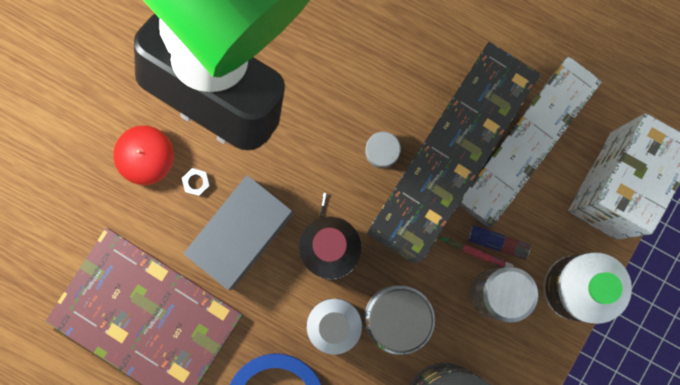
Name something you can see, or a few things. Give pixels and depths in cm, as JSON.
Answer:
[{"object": "can", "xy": [504, 294], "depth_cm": 122.7}, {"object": "bottle", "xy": [334, 326], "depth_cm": 122.4}]

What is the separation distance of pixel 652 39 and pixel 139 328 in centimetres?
63.0

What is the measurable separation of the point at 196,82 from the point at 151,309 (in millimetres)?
400

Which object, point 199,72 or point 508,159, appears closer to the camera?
point 199,72

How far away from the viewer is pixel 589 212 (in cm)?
128.6

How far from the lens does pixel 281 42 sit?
1.38 m

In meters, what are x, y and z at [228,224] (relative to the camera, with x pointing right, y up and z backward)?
(-0.114, -0.032, -1.306)

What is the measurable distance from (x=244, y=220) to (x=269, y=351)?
15.2cm

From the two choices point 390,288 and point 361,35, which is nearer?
point 390,288

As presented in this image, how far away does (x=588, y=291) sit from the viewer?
1220 mm

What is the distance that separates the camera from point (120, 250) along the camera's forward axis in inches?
52.97

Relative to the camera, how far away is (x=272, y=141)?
4.505 feet

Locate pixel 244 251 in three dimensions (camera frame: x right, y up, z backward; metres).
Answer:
(-0.097, -0.060, -1.304)

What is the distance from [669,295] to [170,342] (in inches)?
47.58

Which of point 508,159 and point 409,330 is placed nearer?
point 409,330

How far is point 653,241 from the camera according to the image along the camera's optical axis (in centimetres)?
228.1

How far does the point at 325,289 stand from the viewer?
136.2 centimetres

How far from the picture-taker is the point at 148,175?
1322mm
